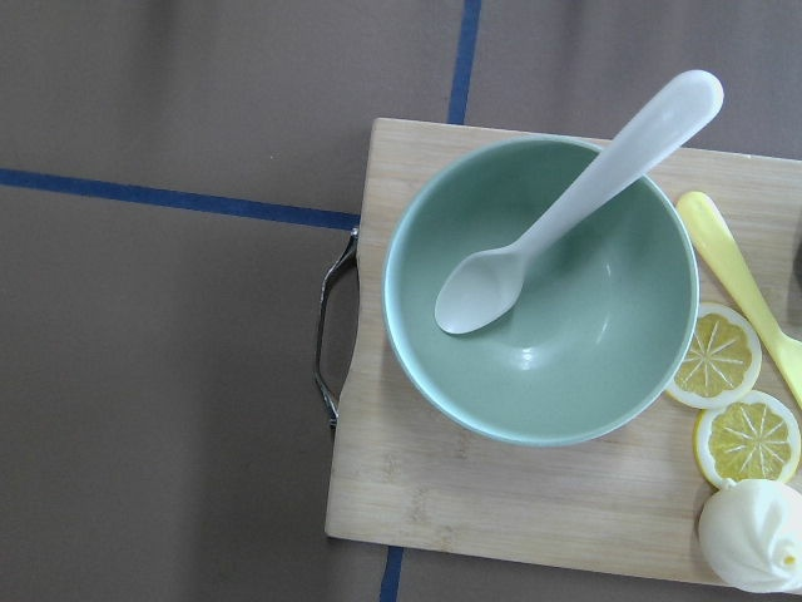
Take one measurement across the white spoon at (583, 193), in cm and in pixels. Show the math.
Actual size ≈ 16.1 cm
Edges: (440, 327), (711, 74)
Size in pixels = √((711 − 440)² + (327 − 74)²) = 371 px
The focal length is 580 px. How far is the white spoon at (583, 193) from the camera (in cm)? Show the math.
Depth = focal length × actual size ÷ size in pixels = 580 × 16.1 ÷ 371 = 25.2 cm
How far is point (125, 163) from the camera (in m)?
0.35
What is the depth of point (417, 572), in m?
0.34
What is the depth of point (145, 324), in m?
0.35
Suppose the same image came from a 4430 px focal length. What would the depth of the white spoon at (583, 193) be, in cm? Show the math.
Depth = focal length × actual size ÷ size in pixels = 4430 × 16.1 ÷ 371 = 192.2 cm
